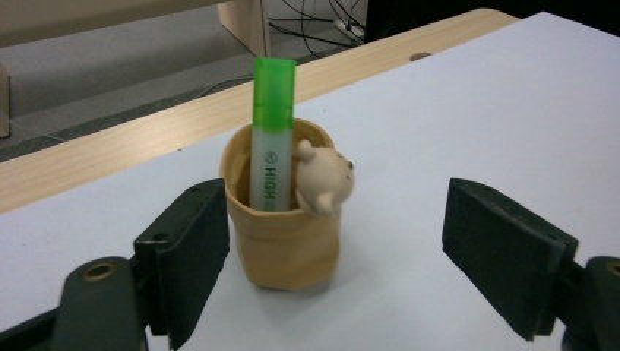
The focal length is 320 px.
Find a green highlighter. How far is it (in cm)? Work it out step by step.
Location: (272, 130)
Endpoints: (252, 133), (293, 135)
Apparent size = √((293 − 252)² + (135 − 133)²) = 41 px
True size ≈ 2.4 cm
Depth = focal length × true size / apparent size = 320 × 2.4 / 41 = 18.7 cm
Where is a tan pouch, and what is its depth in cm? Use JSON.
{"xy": [281, 233], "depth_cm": 15.8}
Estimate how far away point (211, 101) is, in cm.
37.7
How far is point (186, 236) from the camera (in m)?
0.071
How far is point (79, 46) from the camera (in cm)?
186.9
